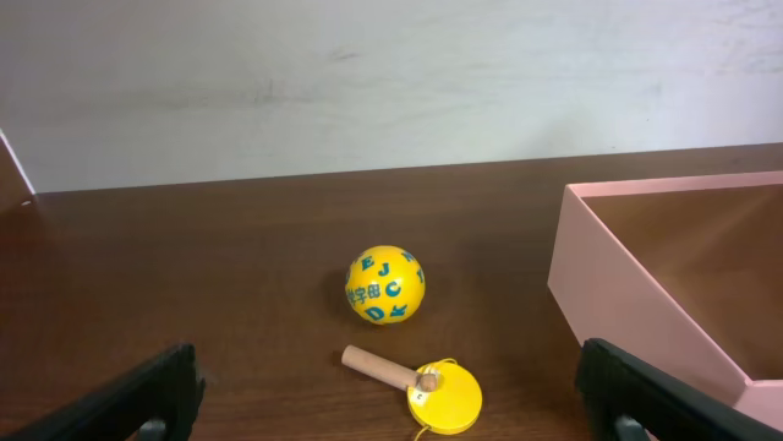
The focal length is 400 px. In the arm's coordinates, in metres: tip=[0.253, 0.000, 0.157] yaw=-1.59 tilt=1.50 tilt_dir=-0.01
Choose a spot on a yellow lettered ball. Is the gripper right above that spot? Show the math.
Yellow lettered ball: pixel (385, 286)
Spot straight below the gripper: below the image
Error right in the image ~ -0.014 m
Error up in the image ~ 0.185 m
Image right, in the arm's axes = (cos(yaw), sin(yaw)) = (cos(-1.59), sin(-1.59)) = (-0.019, -1.000)
Image up, in the arm's axes = (-sin(yaw), cos(yaw)) = (1.000, -0.019)
Move = error right * image right + error up * image up = -0.014 * (-0.019, -1.000) + 0.185 * (1.000, -0.019) = (0.185, 0.010) m
Goal = tip + move = (0.253, 0.000) + (0.185, 0.010) = (0.438, 0.010) m
Length of the move = sqrt(0.185**2 + 0.010**2) = 0.185 m
Lined up (within 0.02 m)? 0.185 >= 0.02, so no
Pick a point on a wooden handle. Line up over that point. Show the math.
Wooden handle: pixel (382, 368)
Spot straight below the gripper: below the image
Error right in the image ~ -0.016 m
Error up in the image ~ 0.126 m
Image right, in the arm's axes = (cos(yaw), sin(yaw)) = (cos(-1.59), sin(-1.59)) = (-0.019, -1.000)
Image up, in the arm's axes = (-sin(yaw), cos(yaw)) = (1.000, -0.019)
Move = error right * image right + error up * image up = -0.016 * (-0.019, -1.000) + 0.126 * (1.000, -0.019) = (0.126, 0.014) m
Goal = tip + move = (0.253, 0.000) + (0.126, 0.014) = (0.379, 0.014) m
Length of the move = sqrt(0.126**2 + 0.014**2) = 0.127 m
Lined up already (within 0.02 m)? 0.127 >= 0.02, so no
